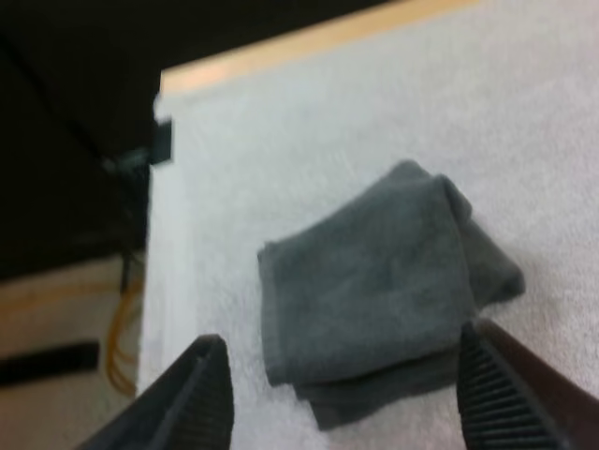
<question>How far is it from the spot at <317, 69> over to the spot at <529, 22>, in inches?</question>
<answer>~8.5 inches</answer>
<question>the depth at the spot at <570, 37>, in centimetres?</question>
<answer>~54.2 centimetres</answer>
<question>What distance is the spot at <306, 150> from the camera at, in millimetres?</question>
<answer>~556 millimetres</answer>
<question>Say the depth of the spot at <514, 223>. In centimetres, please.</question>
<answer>~45.4 centimetres</answer>
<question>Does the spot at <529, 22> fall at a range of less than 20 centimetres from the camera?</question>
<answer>no</answer>
